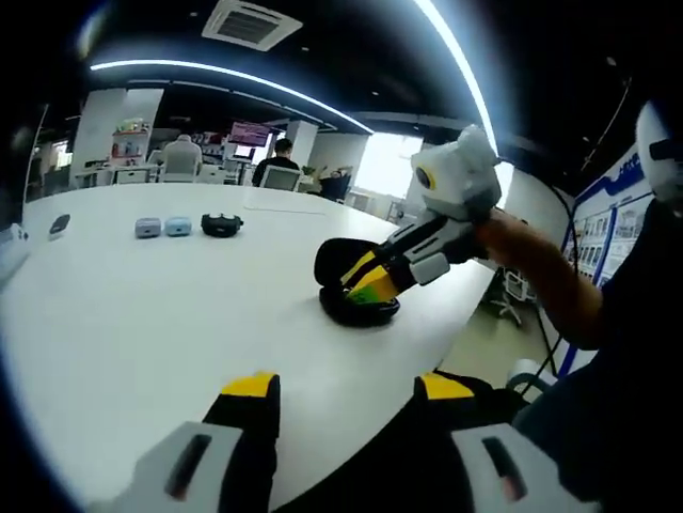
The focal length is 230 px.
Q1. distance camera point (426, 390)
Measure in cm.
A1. 9.1

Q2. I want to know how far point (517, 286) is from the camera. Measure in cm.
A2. 224.7

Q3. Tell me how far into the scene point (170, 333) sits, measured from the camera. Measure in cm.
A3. 12.7

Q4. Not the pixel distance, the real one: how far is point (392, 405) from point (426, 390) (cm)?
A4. 5.7

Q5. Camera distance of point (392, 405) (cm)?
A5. 13.4

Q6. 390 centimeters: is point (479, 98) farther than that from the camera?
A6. Nope

